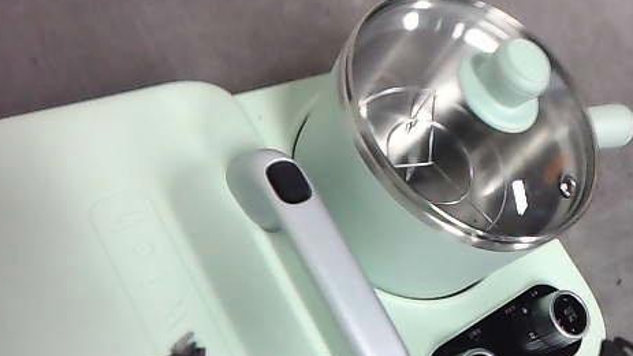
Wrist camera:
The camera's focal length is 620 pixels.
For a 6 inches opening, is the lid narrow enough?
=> Yep
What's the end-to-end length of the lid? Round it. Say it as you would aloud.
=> Six inches
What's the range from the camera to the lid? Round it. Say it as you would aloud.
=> Fourteen inches
